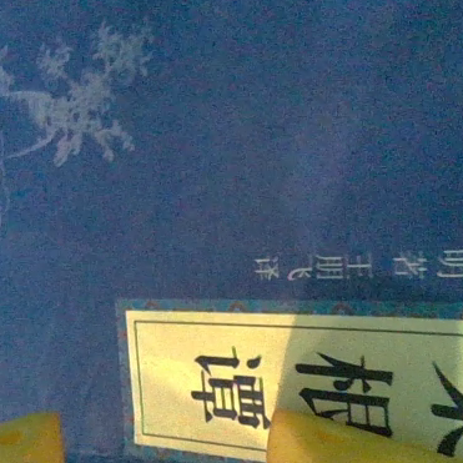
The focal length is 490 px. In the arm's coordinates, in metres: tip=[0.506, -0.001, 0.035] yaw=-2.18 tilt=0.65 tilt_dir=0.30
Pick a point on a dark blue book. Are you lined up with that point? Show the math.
Dark blue book: pixel (257, 176)
Spot straight below the gripper: (194, 415)
Gap right in the image ~ 0.013 m
Gap up in the image ~ 0.049 m
Image right, in the arm's axes = (cos(yaw), sin(yaw)) = (cos(-2.18), sin(-2.18)) = (-0.572, -0.820)
Image up, in the arm's axes = (-sin(yaw), cos(yaw)) = (0.820, -0.572)
Move = gap right * image right + gap up * image up = 0.013 * (-0.572, -0.820) + 0.049 * (0.820, -0.572) = (0.033, -0.039) m
Target = tip + move = (0.506, -0.001) + (0.033, -0.039) = (0.539, -0.040) m
Distance to move = sqrt(0.033**2 + (-0.039)**2) = 0.051 m
Lined up (within 0.02 m)? 0.051 >= 0.02, so no
